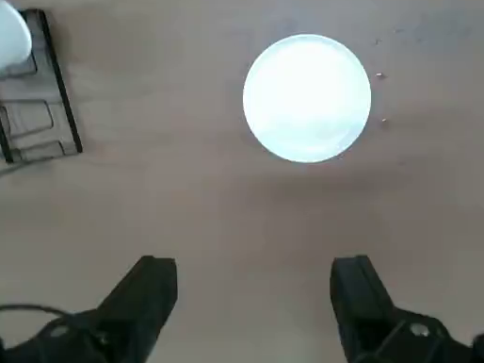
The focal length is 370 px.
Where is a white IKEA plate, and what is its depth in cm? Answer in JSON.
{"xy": [307, 88], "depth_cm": 53.1}
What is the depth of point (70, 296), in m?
0.66
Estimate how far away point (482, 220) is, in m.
0.56
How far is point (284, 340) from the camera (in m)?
0.64
